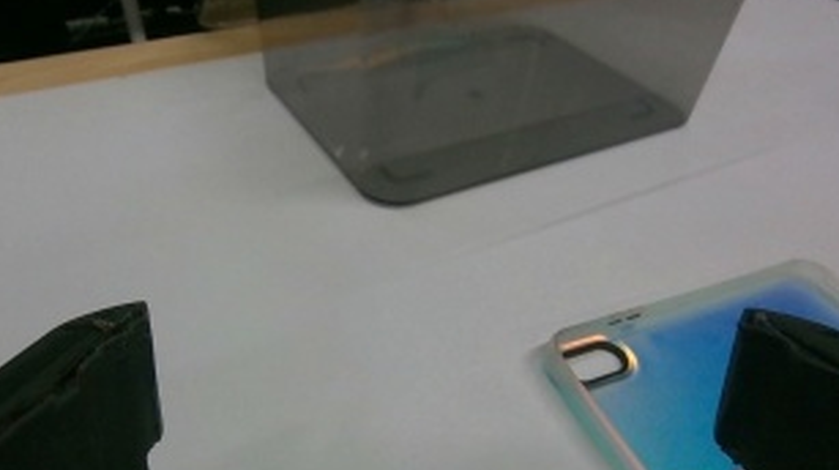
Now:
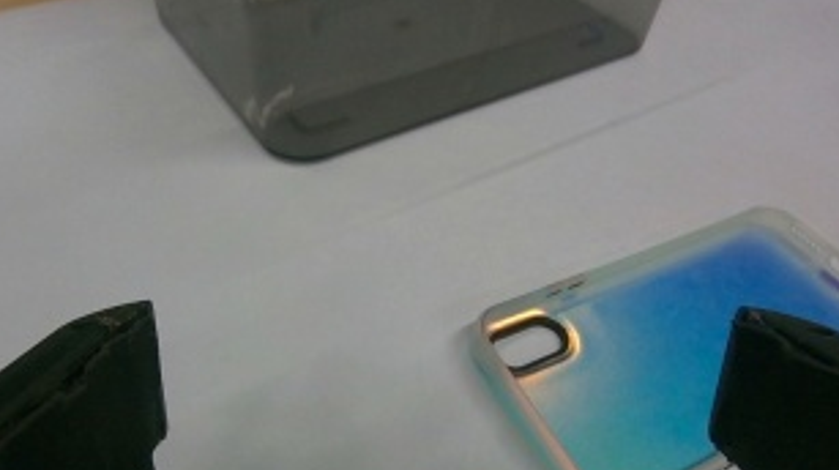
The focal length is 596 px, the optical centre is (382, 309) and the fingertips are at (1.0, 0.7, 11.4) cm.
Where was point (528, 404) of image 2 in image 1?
[598, 410]
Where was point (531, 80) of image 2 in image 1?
[589, 146]
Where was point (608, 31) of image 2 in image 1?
[657, 106]
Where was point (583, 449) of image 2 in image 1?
[645, 449]
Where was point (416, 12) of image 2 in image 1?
[487, 85]
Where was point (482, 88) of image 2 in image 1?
[546, 151]
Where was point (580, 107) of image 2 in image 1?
[633, 170]
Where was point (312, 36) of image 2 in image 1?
[403, 100]
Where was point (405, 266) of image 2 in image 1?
[484, 295]
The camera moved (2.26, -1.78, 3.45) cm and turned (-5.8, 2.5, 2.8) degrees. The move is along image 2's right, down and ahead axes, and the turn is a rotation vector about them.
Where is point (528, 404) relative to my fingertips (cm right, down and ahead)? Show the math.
Match in image 1: (598, 410)
Lens distortion: small
Without the rotation = (598, 410) rotated by (5.8, -2.5, -2.8) degrees = (570, 338)
Disparity in y = 338 - 404 = -66 px
Pixels from centre = 338 - 309 = 29 px
Depth = (focal length · move down - pixels from centre · move ahead) / disparity = (596 · (-1.78) - 29 · 3.45) / (-66) = (-1060.88 - 100.05) / (-66) = -1160.93 / (-66) = 17.6 cm
Right of the camera = (x - centre x) · depth / focal length = (528 - 382) · 17.6 / 596 = 4.3 cm
Down from the camera = (y - centre y) · depth / focal length = (404 - 309) · 17.6 / 596 = 2.8 cm
Offset = (right, down, depth) - fingertips = (4.3, 2.8, 17.6) - (1.0, 0.7, 11.4) = (3.3, 2.1, 6.2) cm
Would the fingertips close on that exact spot? no
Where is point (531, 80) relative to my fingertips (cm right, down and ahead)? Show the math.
Match in image 1: (589, 146)
Lens distortion: small
Without the rotation = (589, 146) rotated by (5.8, -2.5, -2.8) degrees = (557, 72)
Disparity in x = 557 - 531 = 26 px
Pixels from centre = 557 - 382 = 175 px
Depth = (focal length · move right - pixels from centre · move ahead) / disparity = (596 · 2.26 - 175 · 3.45) / 26 = (1346.96 - 603.75) / 26 = 743.21 / 26 = 28.6 cm
Right of the camera = (x - centre x) · depth / focal length = (531 - 382) · 28.6 / 596 = 7.2 cm
Down from the camera = (y - centre y) · depth / focal length = (80 - 309) · 28.6 / 596 = -11.0 cm
Offset = (right, down, depth) - fingertips = (7.2, -11.0, 28.6) - (1.0, 0.7, 11.4) = (6.2, -11.7, 17.2) cm
Would the fingertips close on that exact spot? no
